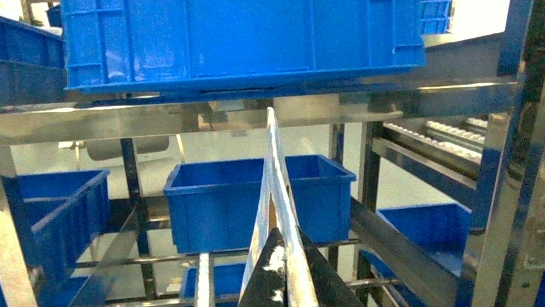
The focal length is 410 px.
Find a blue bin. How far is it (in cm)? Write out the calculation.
Pixel: (260, 5)
Edge pixels: (62, 12), (420, 1)
Apparent span = √((420 − 62)² + (12 − 1)²) = 358 px
Actual span ≈ 38.7 cm
Distance = focal length × actual span / apparent span = 410 × 38.7 / 358 = 44.3 cm
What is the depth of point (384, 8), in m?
0.439
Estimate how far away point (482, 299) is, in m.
0.607
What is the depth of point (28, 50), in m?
0.883
